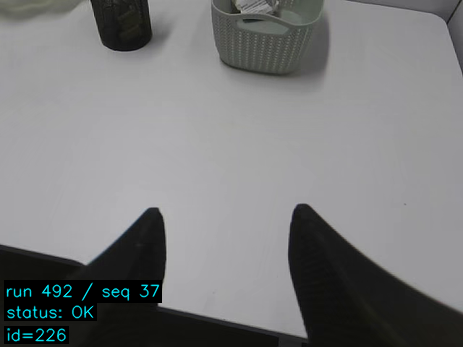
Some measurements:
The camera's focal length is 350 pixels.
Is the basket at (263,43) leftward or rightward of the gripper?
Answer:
right
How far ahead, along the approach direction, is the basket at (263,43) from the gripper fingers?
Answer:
0.389 m
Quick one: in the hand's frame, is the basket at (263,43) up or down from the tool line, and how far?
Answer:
up by 0.019 m
